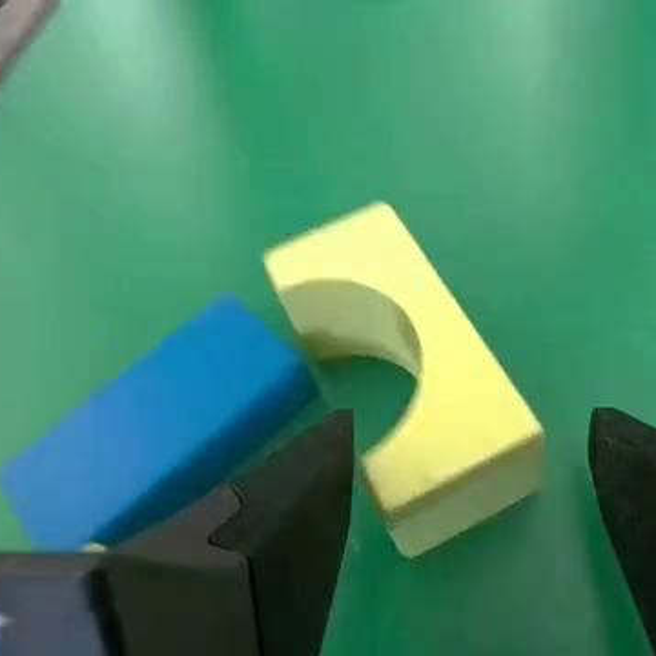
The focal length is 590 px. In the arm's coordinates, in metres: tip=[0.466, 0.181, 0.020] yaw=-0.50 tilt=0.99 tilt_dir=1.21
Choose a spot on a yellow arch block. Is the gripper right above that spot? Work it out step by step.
Yellow arch block: at (456, 389)
Where the gripper would land: (469, 431)
Gap right in the image ≈ -0.001 m
Gap up in the image ≈ 0.003 m
Image right, in the arm's axes = (cos(yaw), sin(yaw)) = (cos(-0.50), sin(-0.50)) = (0.878, -0.479)
Image up, in the arm's axes = (-sin(yaw), cos(yaw)) = (0.479, 0.878)
Move = gap right * image right + gap up * image up = -0.001 * (0.878, -0.479) + 0.003 * (0.479, 0.878) = (0.001, 0.003) m
Goal = tip + move = (0.466, 0.181) + (0.001, 0.003) = (0.467, 0.184) m
Distance to move = sqrt(0.001^2 + 0.003^2) = 0.003 m
Lined up (within 0.02 m)? 0.003 < 0.02, so yes
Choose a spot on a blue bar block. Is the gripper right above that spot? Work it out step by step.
Blue bar block: at (152, 423)
Where the gripper would land: (469, 431)
Gap right in the image ≈ -0.066 m
Gap up in the image ≈ 0.007 m
Image right, in the arm's axes = (cos(yaw), sin(yaw)) = (cos(-0.50), sin(-0.50)) = (0.878, -0.479)
Image up, in the arm's axes = (-sin(yaw), cos(yaw)) = (0.479, 0.878)
Move = gap right * image right + gap up * image up = -0.066 * (0.878, -0.479) + 0.007 * (0.479, 0.878) = (-0.055, 0.038) m
Goal = tip + move = (0.466, 0.181) + (-0.055, 0.038) = (0.411, 0.219) m
Distance to move = sqrt((-0.055)^2 + 0.038^2) = 0.067 m
Lined up (within 0.02 m)? 0.067 >= 0.02, so no
